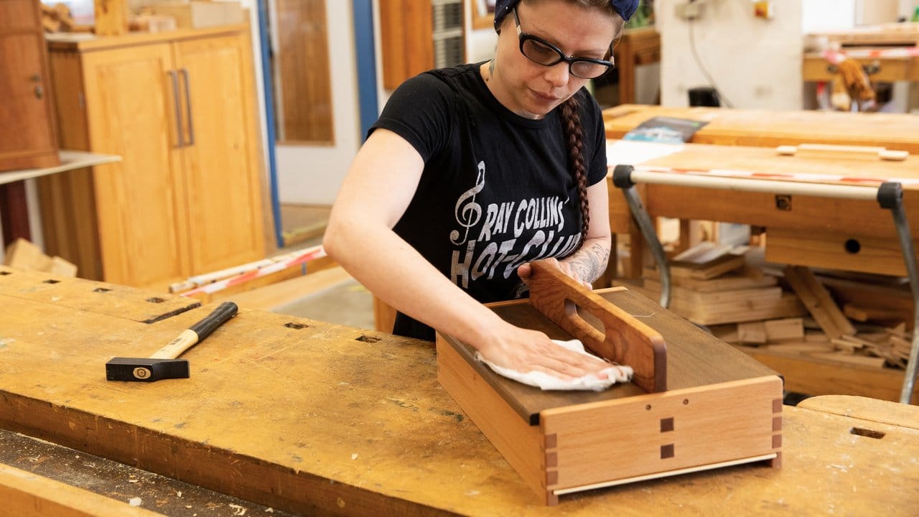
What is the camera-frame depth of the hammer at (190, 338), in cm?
152.9
